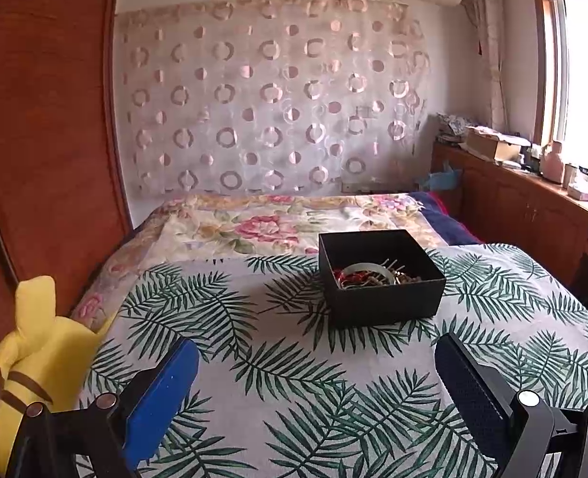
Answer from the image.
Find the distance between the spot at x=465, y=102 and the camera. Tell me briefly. Somewhere near 1.941 metres.
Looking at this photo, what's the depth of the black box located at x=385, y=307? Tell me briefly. About 0.300 metres from the camera.
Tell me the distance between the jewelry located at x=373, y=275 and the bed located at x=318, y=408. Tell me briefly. About 0.176 metres apart.
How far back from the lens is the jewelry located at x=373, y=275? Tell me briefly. About 0.347 metres from the camera.
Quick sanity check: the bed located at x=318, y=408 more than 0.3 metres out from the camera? Nope
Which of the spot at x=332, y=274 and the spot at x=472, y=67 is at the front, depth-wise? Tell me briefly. The spot at x=332, y=274, by the look of it.
